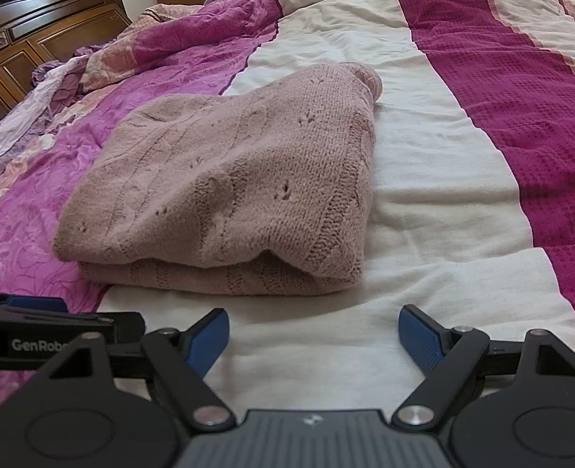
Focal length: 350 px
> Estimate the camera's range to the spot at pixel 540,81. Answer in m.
Depth: 0.274 m.
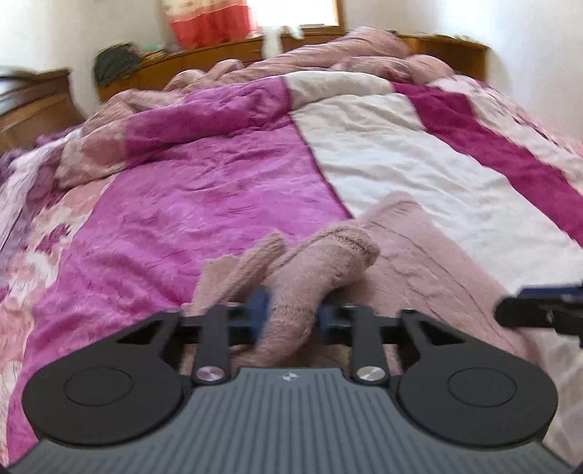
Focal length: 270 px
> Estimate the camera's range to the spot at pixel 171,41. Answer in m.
Depth: 1.818 m.
